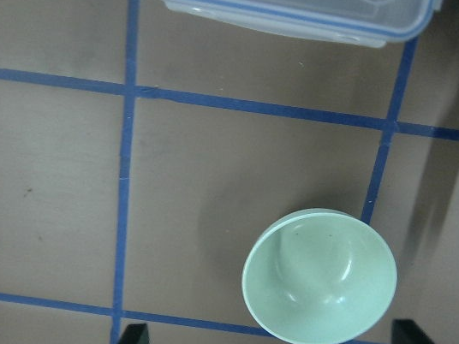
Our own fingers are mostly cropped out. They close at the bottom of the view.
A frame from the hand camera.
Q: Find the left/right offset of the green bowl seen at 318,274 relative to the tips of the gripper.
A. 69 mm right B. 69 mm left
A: A
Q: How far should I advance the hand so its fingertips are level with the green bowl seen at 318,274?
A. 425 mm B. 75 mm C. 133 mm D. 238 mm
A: D
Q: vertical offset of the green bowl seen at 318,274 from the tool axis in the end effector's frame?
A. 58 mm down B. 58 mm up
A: A
